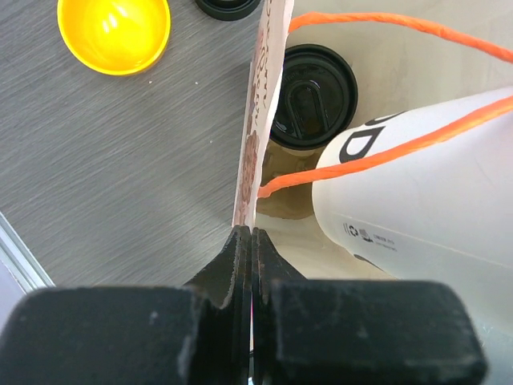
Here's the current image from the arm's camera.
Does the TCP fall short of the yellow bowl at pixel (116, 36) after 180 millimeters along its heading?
yep
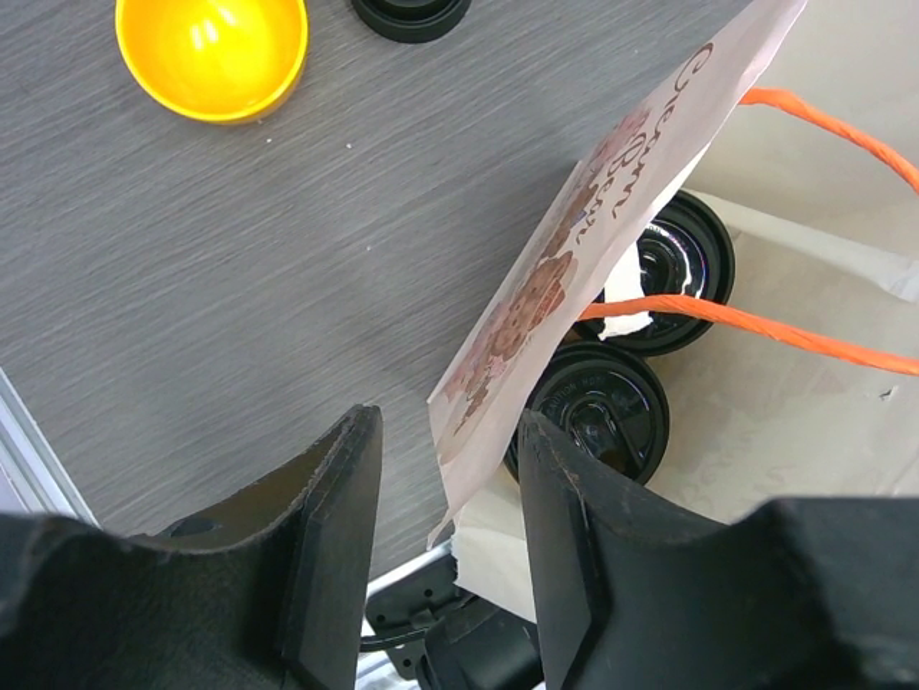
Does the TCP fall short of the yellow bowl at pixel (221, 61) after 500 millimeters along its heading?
nope
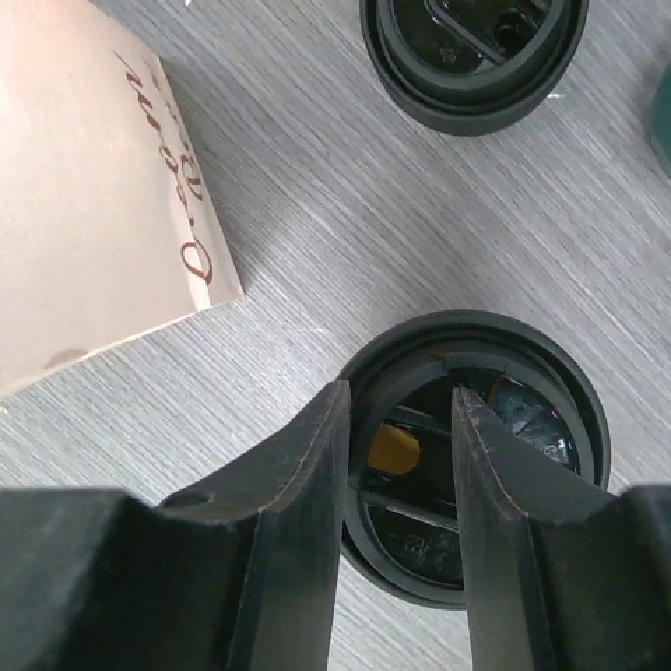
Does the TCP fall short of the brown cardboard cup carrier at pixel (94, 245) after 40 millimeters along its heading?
nope
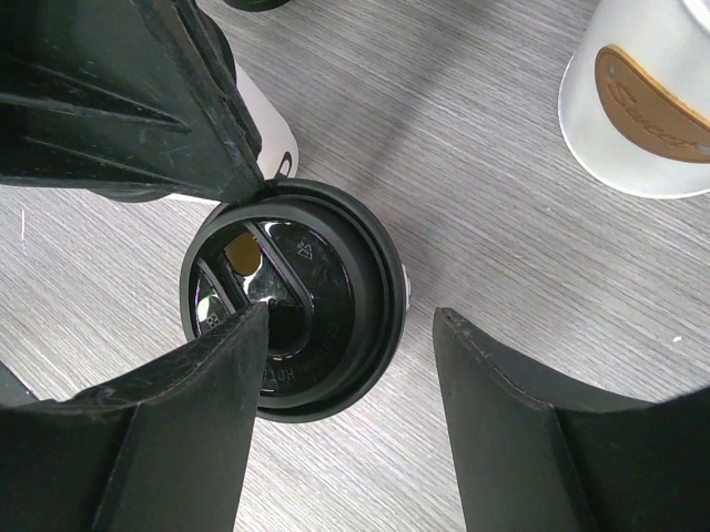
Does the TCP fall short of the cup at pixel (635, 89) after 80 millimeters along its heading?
nope
